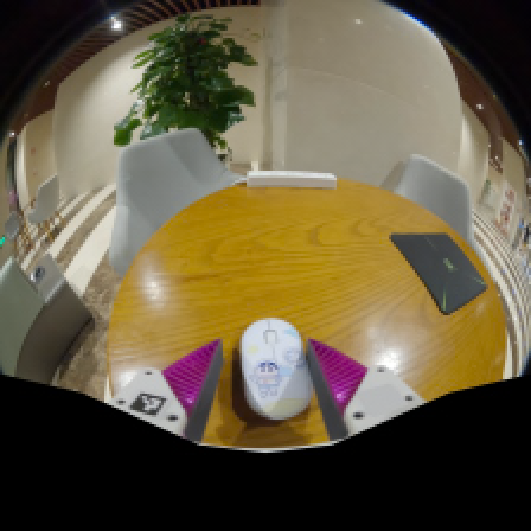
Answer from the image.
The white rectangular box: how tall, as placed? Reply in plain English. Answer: In this pose, the height of the white rectangular box is 2.7 cm.
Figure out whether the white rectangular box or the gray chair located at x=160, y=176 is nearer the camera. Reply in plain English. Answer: Of the gray chair located at x=160, y=176 and the white rectangular box, nearest the camera position is the white rectangular box.
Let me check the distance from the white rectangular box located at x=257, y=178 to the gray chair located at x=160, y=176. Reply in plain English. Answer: Straight-line distance, the white rectangular box located at x=257, y=178 to the gray chair located at x=160, y=176: 64.0 cm.
